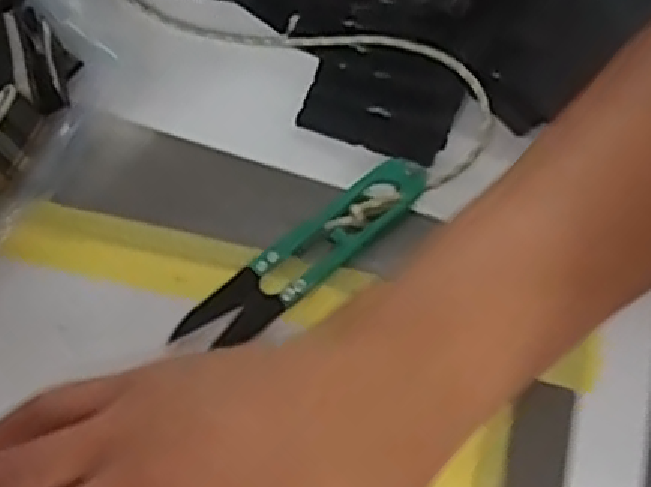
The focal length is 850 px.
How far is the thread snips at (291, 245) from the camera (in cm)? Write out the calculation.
Edges: (174, 342), (404, 160)
True size ≈ 10.3 cm
Size in pixels = √((404 − 174)² + (342 − 160)²) = 293 px
Distance from the camera = focal length × true size / size in pixels = 850 × 10.3 / 293 = 29.9 cm
